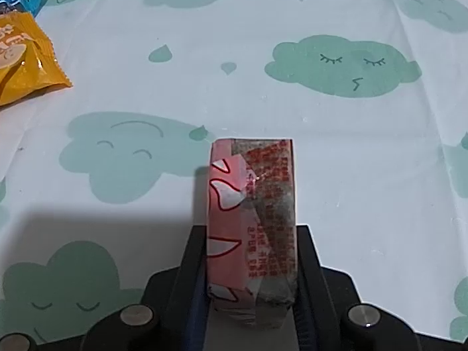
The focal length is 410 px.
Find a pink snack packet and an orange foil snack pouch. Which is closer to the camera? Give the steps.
Pink snack packet: pixel (253, 173), depth ≈ 11.3 cm
Orange foil snack pouch: pixel (2, 59), depth ≈ 16.6 cm
Compare the depths: 11.3 < 16.6
Closer to the camera: pink snack packet
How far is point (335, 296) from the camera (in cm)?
8.8
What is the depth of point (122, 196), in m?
0.146
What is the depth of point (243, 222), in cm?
10.4
